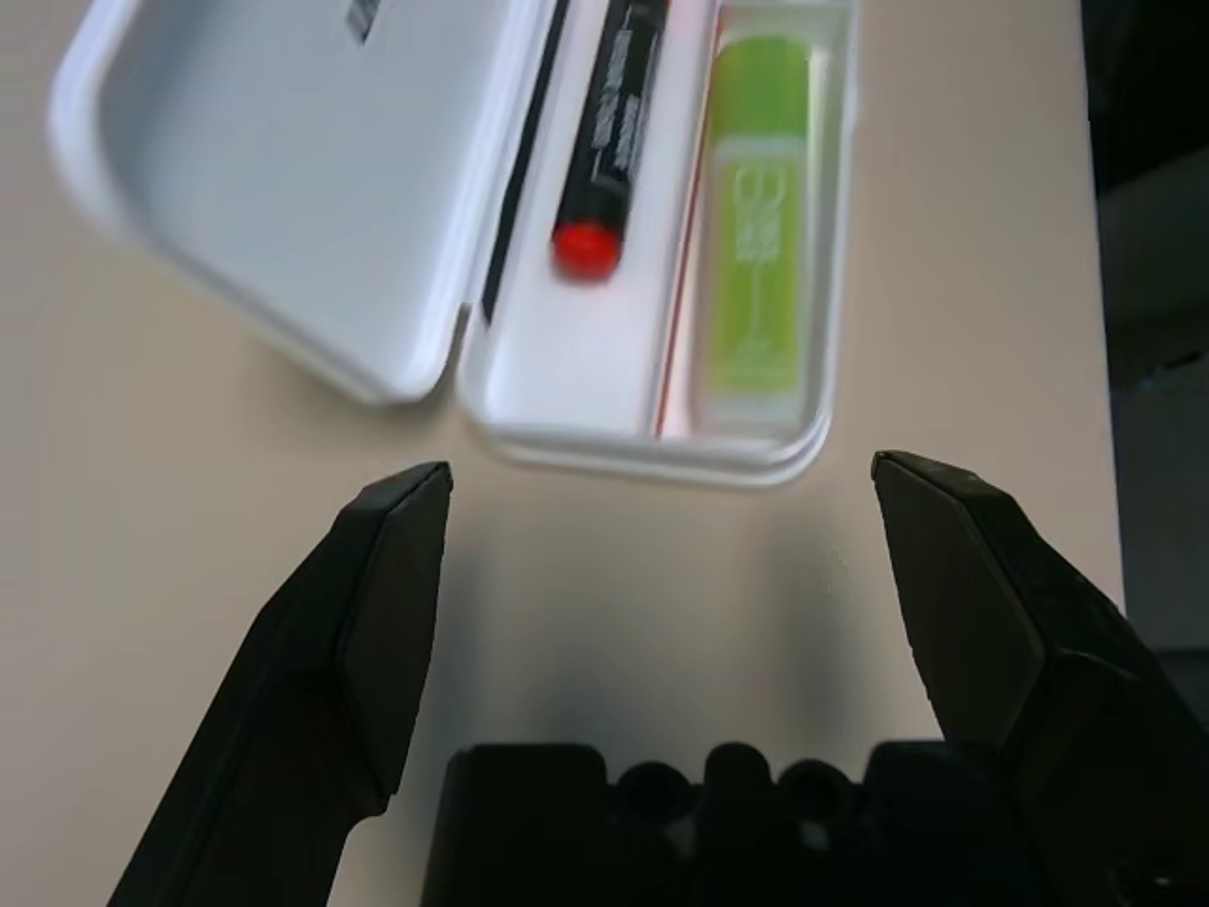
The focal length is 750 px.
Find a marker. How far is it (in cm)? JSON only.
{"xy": [594, 212], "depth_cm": 18.0}
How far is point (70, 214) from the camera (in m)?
0.212
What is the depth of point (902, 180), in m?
0.193
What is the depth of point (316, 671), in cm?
7.7
